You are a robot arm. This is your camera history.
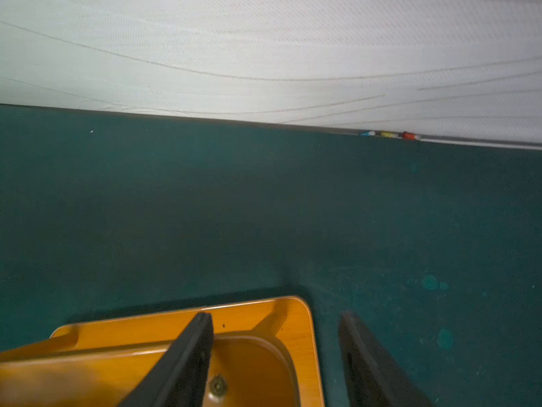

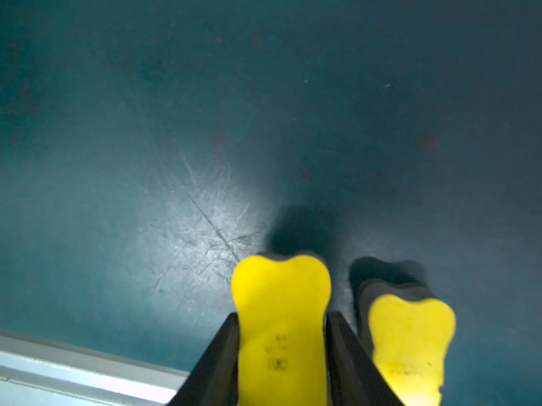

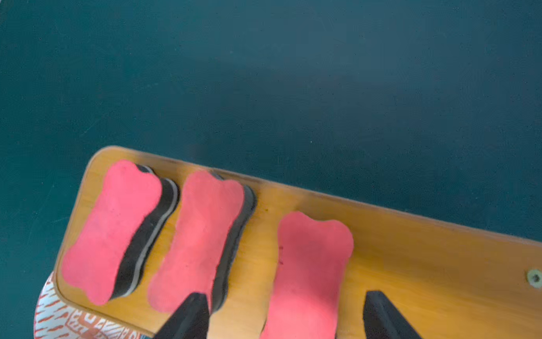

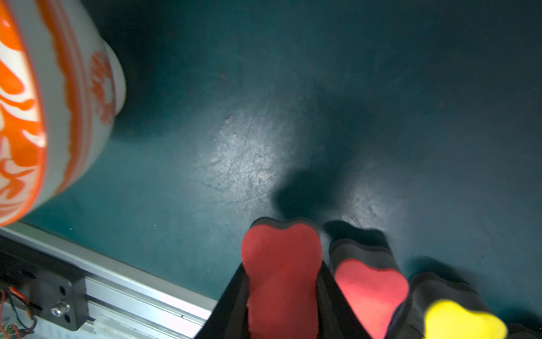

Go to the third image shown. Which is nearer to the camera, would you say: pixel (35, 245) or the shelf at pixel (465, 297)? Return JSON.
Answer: {"value": "shelf at pixel (465, 297)"}
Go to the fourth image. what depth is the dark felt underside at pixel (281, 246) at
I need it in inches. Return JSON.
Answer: {"value_in": 3.1}
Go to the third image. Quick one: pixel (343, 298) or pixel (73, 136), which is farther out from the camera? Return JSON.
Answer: {"value": "pixel (73, 136)"}
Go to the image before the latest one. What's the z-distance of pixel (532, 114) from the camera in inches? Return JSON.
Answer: {"value_in": 10.7}
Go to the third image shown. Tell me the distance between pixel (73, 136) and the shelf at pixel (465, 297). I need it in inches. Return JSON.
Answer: {"value_in": 17.8}
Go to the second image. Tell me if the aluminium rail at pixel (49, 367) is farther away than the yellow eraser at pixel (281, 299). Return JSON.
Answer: {"value": true}
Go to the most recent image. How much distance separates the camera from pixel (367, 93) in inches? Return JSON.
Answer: {"value_in": 3.7}
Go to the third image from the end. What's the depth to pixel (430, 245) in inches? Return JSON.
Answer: {"value_in": 4.6}
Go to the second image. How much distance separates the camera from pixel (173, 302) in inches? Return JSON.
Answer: {"value_in": 5.2}
